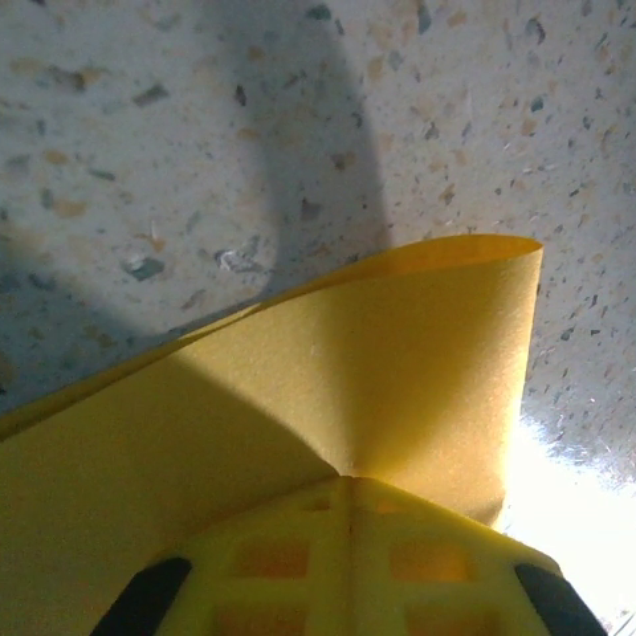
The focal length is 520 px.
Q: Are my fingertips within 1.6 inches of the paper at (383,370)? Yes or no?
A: Yes.
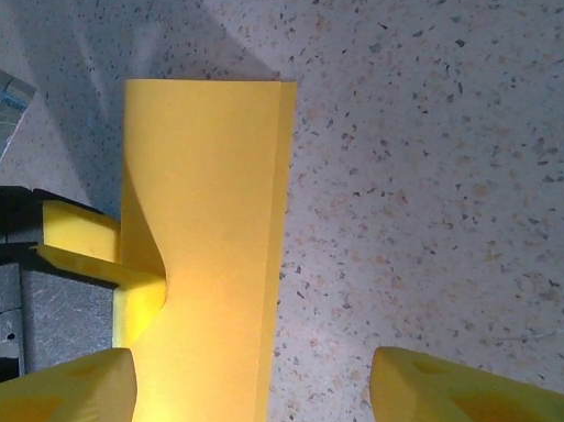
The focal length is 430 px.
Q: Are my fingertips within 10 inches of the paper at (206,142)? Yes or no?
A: Yes.
